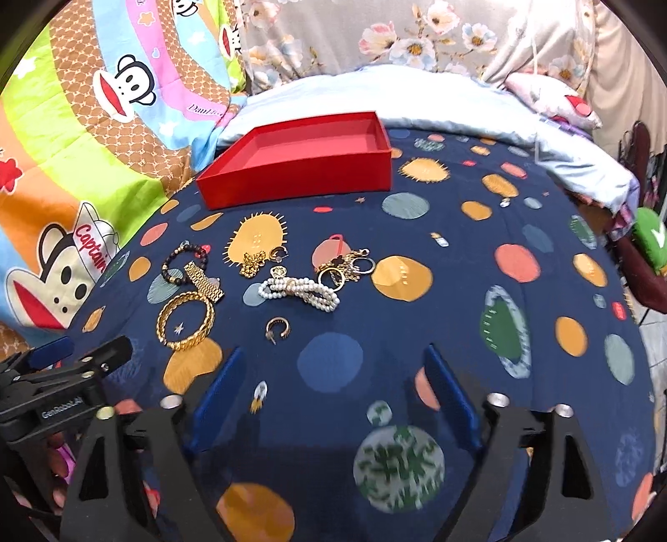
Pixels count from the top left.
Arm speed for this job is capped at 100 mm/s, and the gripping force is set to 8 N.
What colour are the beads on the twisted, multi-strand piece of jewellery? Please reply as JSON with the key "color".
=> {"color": "white"}
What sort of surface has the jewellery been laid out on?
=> The jewellery is laid out on a bed with a patterned cover.
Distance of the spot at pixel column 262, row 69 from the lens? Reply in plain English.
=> 91.8 cm or so.
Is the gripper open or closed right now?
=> The gripper is open, with a wide gap between its two fingers.
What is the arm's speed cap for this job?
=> The arm's speed is capped at 100 mm/s.
